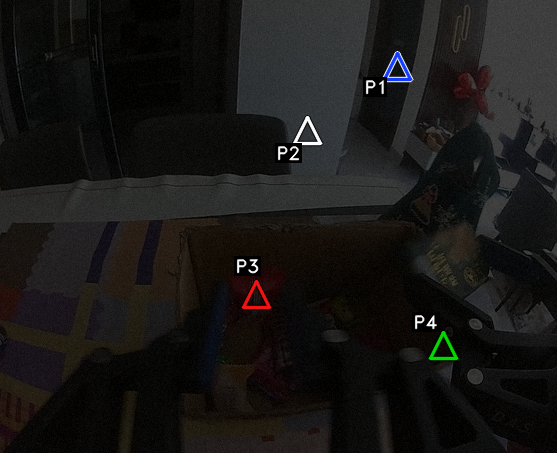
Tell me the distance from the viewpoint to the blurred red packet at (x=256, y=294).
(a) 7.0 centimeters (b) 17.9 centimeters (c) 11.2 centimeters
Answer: c
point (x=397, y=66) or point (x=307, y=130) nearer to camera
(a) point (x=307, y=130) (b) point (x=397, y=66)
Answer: a
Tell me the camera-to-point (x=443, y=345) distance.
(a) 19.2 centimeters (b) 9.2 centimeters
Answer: a
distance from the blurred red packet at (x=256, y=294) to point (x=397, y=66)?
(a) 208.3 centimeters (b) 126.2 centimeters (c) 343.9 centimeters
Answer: c
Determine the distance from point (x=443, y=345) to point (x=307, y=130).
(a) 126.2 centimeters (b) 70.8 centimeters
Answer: a
